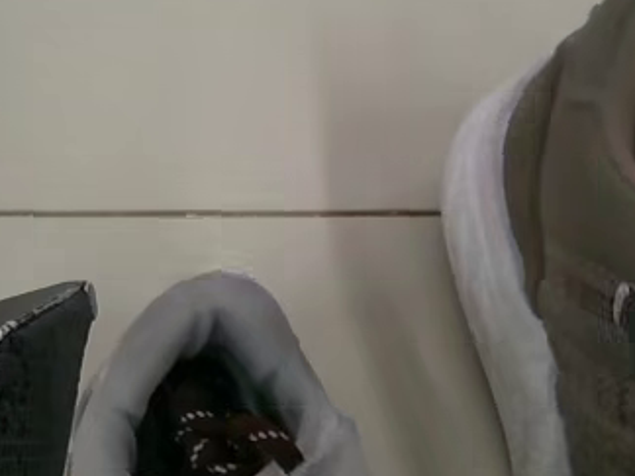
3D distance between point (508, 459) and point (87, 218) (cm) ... 14.8
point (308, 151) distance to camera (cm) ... 27.2
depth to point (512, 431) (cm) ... 19.2
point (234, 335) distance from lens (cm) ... 16.2
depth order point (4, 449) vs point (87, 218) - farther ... point (87, 218)
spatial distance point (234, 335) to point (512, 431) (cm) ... 7.7
